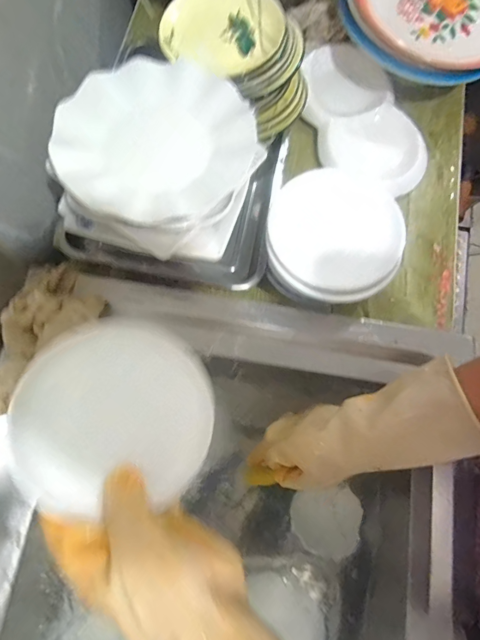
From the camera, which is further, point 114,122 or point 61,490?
point 114,122

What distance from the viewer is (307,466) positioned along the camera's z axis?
1.357 feet

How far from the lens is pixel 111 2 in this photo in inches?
24.50

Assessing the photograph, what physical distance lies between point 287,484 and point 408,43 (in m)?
0.655

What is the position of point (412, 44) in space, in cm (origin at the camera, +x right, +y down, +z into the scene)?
(26.1, -41.6, 55.7)

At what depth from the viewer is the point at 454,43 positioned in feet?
1.885

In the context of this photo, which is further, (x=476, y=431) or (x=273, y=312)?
(x=273, y=312)

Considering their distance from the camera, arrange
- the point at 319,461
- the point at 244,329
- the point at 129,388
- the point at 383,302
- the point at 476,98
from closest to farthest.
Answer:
1. the point at 129,388
2. the point at 319,461
3. the point at 244,329
4. the point at 383,302
5. the point at 476,98

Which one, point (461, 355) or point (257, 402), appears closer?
point (461, 355)

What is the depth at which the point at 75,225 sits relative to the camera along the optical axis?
43.0 centimetres

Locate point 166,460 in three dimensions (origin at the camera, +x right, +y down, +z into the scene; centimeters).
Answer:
(-5.6, 10.8, 28.4)

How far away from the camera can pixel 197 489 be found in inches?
19.55

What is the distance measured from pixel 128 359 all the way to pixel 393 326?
321mm

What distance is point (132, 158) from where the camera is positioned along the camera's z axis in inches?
16.23

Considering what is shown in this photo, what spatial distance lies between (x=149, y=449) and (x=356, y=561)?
0.380m

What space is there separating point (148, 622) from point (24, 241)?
1.594ft

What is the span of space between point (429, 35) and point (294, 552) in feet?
2.627

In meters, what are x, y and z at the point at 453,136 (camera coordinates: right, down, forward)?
(0.366, -0.314, 0.630)

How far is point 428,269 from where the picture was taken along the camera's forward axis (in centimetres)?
55.9

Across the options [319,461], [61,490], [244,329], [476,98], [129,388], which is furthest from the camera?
[476,98]

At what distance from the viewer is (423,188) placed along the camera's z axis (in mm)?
593

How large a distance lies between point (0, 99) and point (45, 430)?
387mm

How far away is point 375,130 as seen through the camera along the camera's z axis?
0.587m
